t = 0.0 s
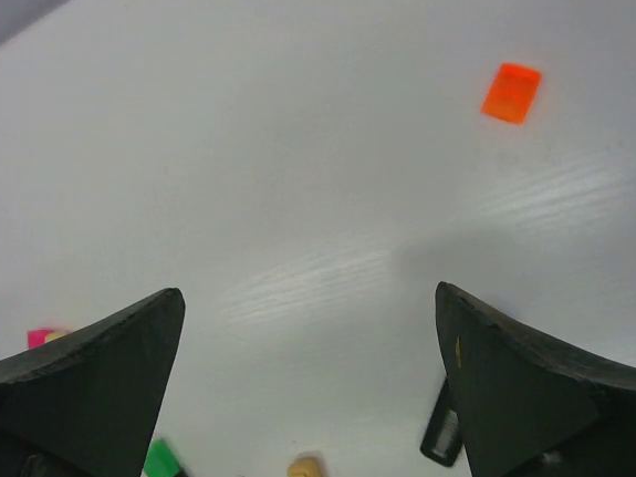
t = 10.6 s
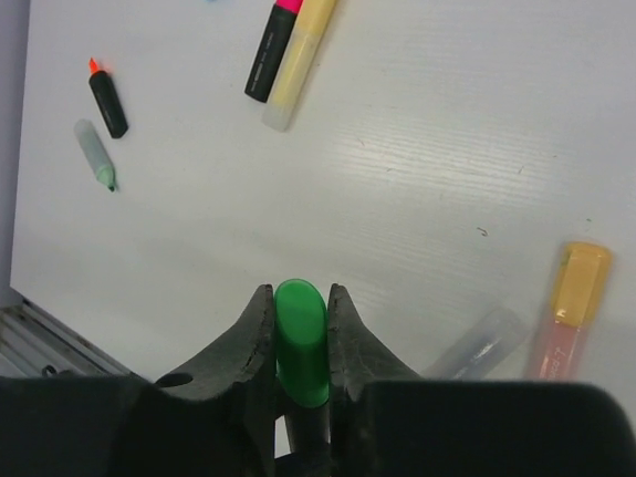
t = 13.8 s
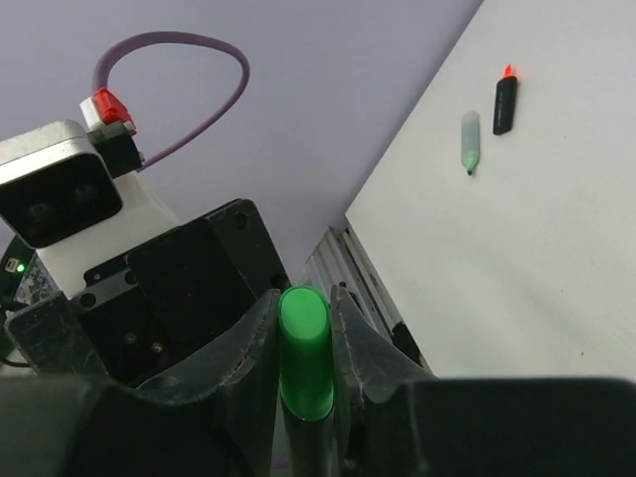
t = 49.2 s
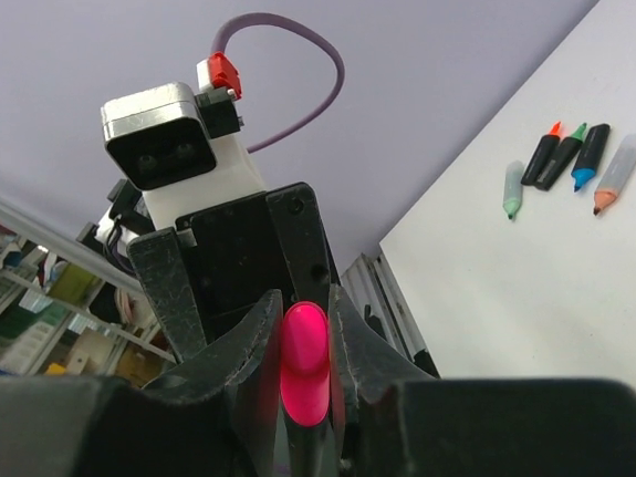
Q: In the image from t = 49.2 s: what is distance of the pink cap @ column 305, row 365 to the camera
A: 5.3 in.
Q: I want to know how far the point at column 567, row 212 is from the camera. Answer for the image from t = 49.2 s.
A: 19.8 in.
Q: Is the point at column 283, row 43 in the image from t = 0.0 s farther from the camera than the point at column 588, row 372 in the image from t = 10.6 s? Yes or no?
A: Yes.
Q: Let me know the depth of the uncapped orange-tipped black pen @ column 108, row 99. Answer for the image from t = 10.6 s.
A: 18.4 in.
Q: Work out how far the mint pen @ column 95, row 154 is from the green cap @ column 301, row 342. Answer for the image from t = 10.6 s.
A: 17.9 in.
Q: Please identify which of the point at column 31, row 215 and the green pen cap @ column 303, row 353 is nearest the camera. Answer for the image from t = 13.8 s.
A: The green pen cap @ column 303, row 353.
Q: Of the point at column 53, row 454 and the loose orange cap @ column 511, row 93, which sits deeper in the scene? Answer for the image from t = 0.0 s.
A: The loose orange cap @ column 511, row 93.
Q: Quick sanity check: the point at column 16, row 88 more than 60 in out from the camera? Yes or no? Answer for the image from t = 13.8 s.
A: No.
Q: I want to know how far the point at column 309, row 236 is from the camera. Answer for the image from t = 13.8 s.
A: 33.6 in.
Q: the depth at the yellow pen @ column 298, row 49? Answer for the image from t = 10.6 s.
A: 12.8 in.
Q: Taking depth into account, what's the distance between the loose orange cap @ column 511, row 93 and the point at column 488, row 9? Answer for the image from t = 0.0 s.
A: 2.4 in.
